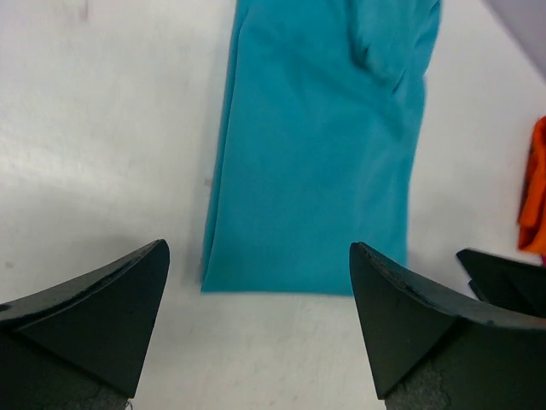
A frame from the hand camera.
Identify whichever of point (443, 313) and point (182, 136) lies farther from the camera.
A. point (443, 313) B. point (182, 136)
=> B
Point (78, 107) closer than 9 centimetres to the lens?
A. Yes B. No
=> B
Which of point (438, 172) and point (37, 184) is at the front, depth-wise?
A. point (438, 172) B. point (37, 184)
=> B
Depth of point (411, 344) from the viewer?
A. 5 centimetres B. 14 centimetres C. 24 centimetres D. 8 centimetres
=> D
